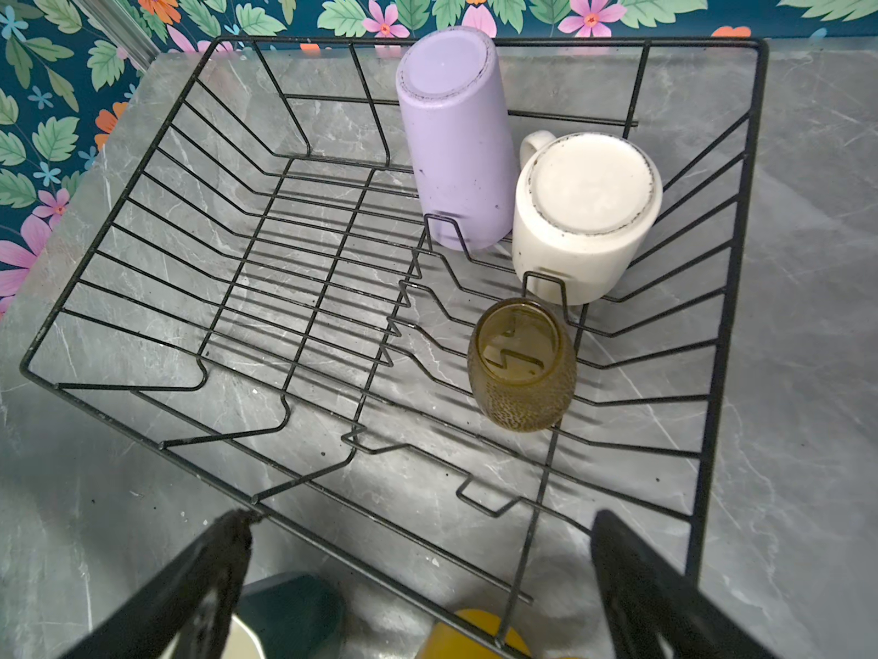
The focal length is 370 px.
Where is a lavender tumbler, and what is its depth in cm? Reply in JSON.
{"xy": [450, 88], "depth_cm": 20.7}
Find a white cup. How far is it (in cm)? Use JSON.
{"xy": [589, 193], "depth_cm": 21.7}
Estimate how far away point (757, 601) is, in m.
0.223
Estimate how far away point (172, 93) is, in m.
0.574
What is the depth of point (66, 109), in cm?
59.0
